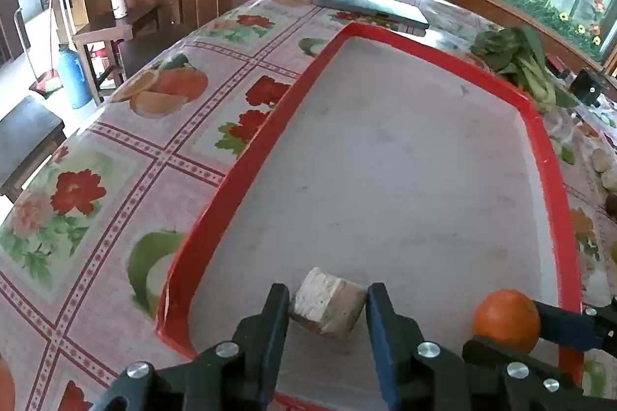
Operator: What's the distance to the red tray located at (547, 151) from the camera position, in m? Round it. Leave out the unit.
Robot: 0.20
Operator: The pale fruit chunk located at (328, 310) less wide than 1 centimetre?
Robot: no
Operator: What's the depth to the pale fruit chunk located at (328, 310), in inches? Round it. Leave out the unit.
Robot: 4
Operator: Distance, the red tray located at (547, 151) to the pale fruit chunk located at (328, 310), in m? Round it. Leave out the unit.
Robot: 0.23
